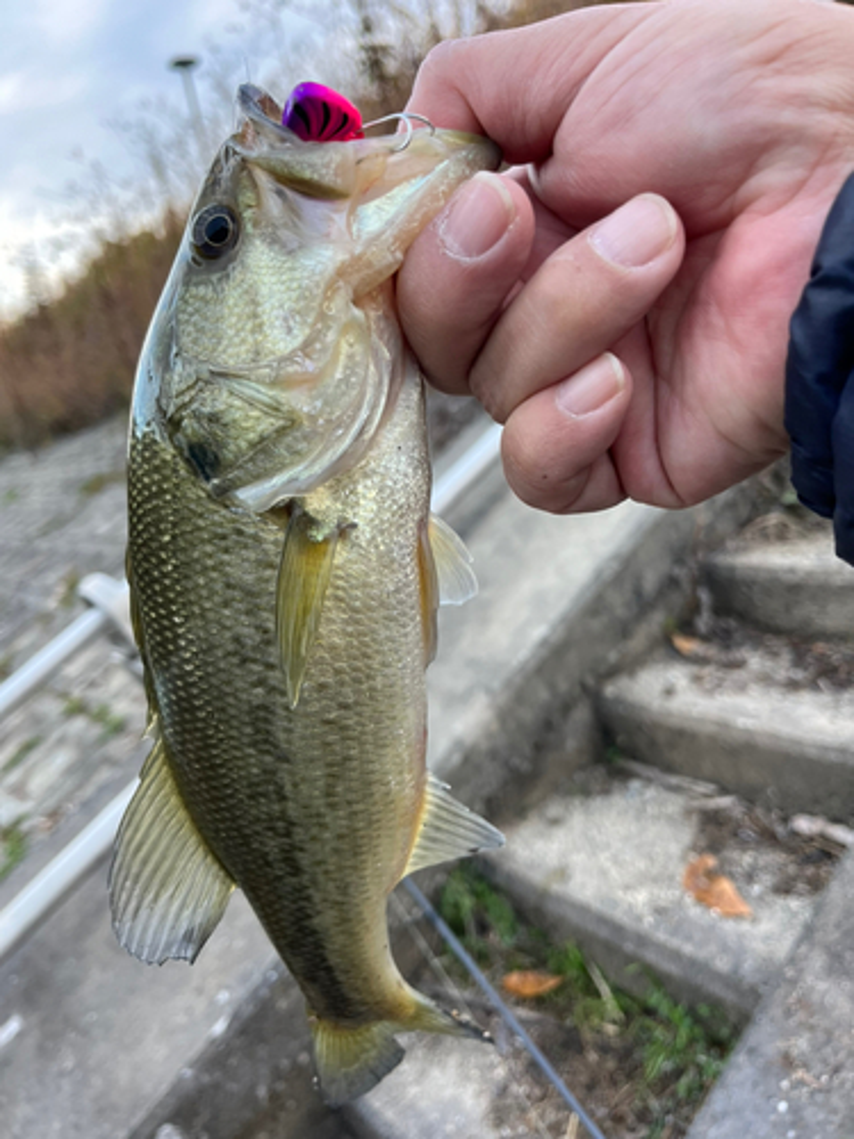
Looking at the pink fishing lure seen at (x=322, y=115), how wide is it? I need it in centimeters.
~1.1 centimeters
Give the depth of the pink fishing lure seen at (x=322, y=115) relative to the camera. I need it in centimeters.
~21.5 centimeters
